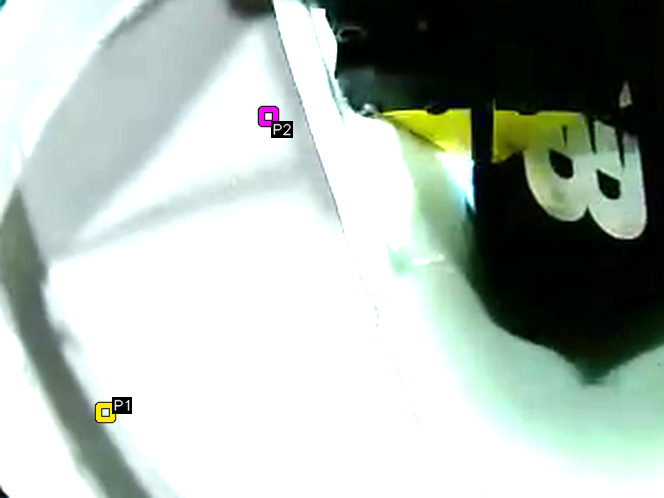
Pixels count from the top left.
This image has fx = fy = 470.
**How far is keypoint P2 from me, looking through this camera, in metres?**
0.189

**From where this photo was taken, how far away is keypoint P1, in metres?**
0.288

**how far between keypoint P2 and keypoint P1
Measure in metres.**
0.231

